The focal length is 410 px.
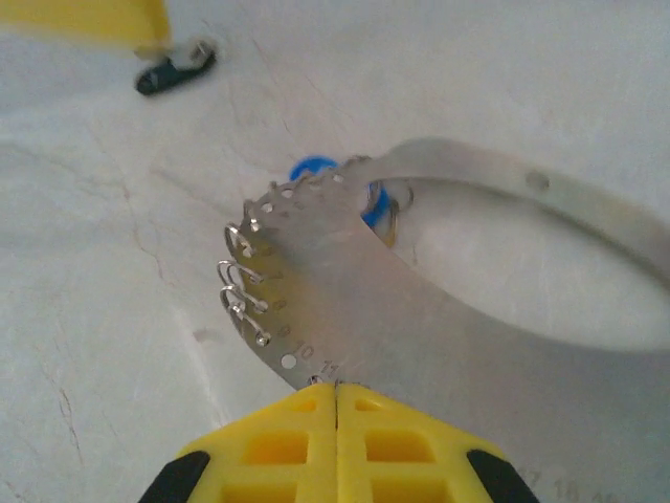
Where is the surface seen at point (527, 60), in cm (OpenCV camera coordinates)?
(8.7, -8.5, 18.0)

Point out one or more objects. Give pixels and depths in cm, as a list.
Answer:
- table (106,315): 18.8 cm

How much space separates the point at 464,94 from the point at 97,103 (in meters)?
0.20

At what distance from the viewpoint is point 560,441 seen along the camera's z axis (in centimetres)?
12.0

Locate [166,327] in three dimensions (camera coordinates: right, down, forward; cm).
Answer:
(-7.1, 3.3, 17.9)

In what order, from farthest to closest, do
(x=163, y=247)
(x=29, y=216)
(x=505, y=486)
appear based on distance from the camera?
1. (x=29, y=216)
2. (x=163, y=247)
3. (x=505, y=486)

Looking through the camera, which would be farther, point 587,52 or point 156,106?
point 156,106

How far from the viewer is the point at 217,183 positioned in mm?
198

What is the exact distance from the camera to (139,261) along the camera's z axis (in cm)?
19.4

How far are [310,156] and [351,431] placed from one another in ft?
0.47

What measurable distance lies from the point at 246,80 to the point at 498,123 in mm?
128

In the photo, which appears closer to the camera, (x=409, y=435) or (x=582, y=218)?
(x=409, y=435)

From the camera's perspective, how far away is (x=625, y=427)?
0.12 metres

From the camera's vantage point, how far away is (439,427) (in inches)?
2.77

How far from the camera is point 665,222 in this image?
14.6 cm

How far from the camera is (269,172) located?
19.2cm

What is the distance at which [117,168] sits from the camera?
216mm

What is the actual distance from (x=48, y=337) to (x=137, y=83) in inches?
5.60
